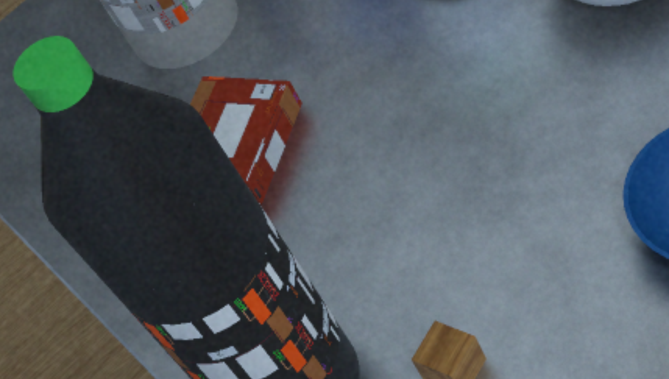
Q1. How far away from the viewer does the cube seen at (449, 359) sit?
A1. 76.1 cm

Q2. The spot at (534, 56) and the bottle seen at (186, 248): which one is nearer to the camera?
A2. The bottle seen at (186, 248)

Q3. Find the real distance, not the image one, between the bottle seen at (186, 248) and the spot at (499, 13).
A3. 39.1 cm

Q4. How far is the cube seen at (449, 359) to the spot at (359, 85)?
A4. 25.7 cm

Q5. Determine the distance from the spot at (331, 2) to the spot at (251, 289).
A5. 37.7 cm

